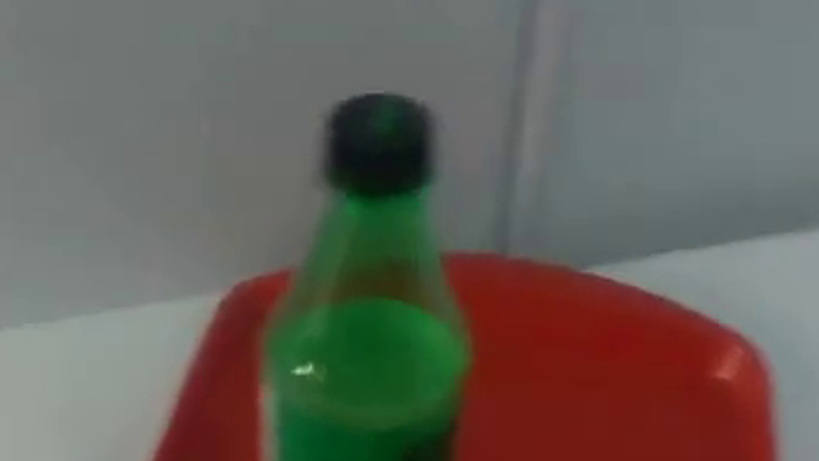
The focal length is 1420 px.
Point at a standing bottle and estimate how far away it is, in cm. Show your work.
Pixel: (364, 415)
Opposite edges: (264, 415), (457, 415)
Size in the image = 457 - 264 = 193 px
Real size ≈ 5.8 cm
Distance from the camera = focal length × real size / size in the image = 1420 × 5.8 / 193 = 42.7 cm
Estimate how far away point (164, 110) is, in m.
0.64
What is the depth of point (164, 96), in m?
0.64
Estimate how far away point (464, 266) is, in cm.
66.4
